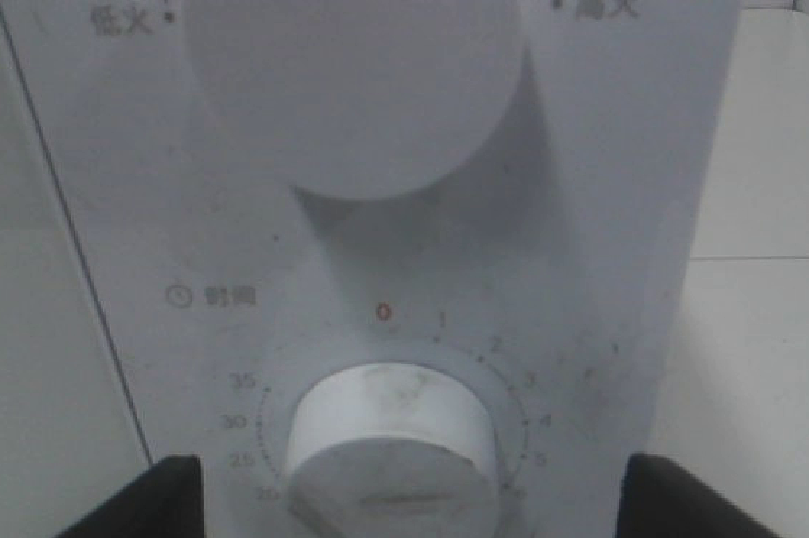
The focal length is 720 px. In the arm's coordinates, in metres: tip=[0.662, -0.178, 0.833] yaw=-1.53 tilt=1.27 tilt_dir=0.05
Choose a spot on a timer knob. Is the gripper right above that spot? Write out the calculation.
Timer knob: at (392, 440)
Going straight down, the gripper lands at: (413, 506)
Gap right in the picture ≈ -0.003 m
Gap up in the picture ≈ 0.002 m
Picture right, in the arm's axes = (cos(yaw), sin(yaw)) = (cos(-1.53), sin(-1.53)) = (0.041, -0.999)
Picture up, in the arm's axes = (-sin(yaw), cos(yaw)) = (0.999, 0.041)
Move = gap right × picture right + gap up × picture up = -0.003 × (0.041, -0.999) + 0.002 × (0.999, 0.041) = (0.002, 0.003) m
Goal = tip + move = (0.662, -0.178) + (0.002, 0.003) = (0.664, -0.175) m
Distance to move = √(0.002² + 0.003²) = 0.004 m
Lined up (within 0.02 m)? 0.004 < 0.02, so yes
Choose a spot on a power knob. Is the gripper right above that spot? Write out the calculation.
Power knob: at (355, 86)
Going straight down, the gripper lands at: (413, 506)
Gap right in the picture ≈ -0.006 m
Gap up in the picture ≈ 0.006 m
Picture right, in the arm's axes = (cos(yaw), sin(yaw)) = (cos(-1.53), sin(-1.53)) = (0.041, -0.999)
Picture up, in the arm's axes = (-sin(yaw), cos(yaw)) = (0.999, 0.041)
Move = gap right × picture right + gap up × picture up = -0.006 × (0.041, -0.999) + 0.006 × (0.999, 0.041) = (0.006, 0.006) m
Goal = tip + move = (0.662, -0.178) + (0.006, 0.006) = (0.668, -0.172) m
Distance to move = √(0.006² + 0.006²) = 0.008 m
Lined up (within 0.02 m)? 0.008 < 0.02, so yes
